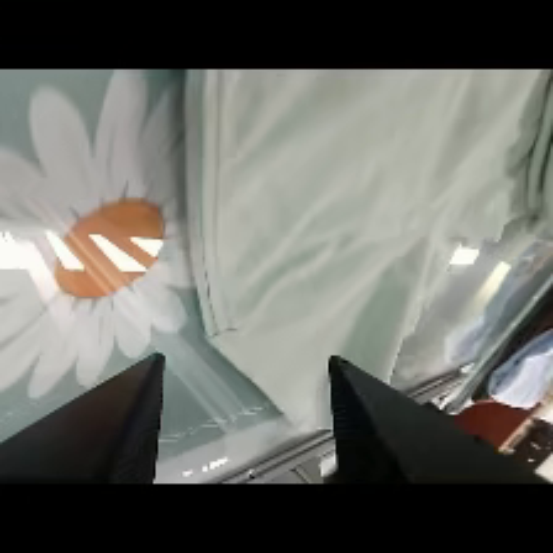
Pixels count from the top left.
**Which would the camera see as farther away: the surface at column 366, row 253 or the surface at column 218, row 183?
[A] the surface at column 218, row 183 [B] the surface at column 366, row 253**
B

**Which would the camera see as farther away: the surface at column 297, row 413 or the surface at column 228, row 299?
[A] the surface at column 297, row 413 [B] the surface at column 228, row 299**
A

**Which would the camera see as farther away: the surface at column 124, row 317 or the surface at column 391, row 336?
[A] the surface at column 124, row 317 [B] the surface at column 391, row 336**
B

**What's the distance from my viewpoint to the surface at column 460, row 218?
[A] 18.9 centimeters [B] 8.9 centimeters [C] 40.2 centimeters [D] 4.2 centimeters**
C

